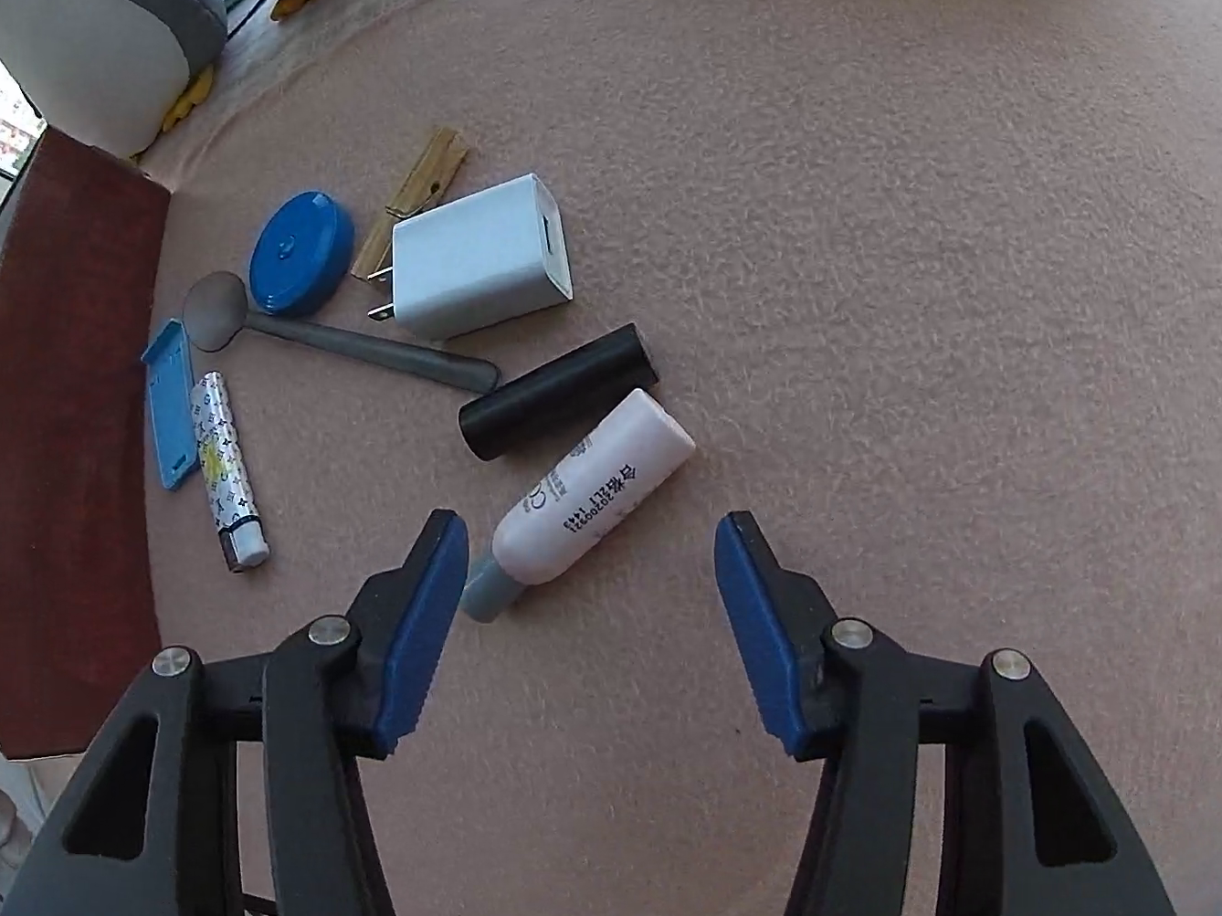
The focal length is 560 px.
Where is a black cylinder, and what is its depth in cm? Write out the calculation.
Location: (588, 380)
Edge pixels: (467, 443), (647, 355)
Span in pixels = √((647 − 467)² + (443 − 355)²) = 200 px
Actual span ≈ 5.2 cm
Depth = focal length × actual span / span in pixels = 560 × 5.2 / 200 = 14.6 cm
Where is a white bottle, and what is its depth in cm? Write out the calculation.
Location: (634, 450)
Edge pixels: (538, 483), (595, 543)
Span in pixels = √((595 − 538)² + (543 − 483)²) = 83 px
Actual span ≈ 2.0 cm
Depth = focal length × actual span / span in pixels = 560 × 2.0 / 83 = 13.5 cm
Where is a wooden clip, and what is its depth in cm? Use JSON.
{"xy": [441, 157], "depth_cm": 17.6}
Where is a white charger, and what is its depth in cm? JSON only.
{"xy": [482, 260], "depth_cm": 14.6}
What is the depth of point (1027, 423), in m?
0.113
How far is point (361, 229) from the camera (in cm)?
19.5
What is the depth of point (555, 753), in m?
0.132
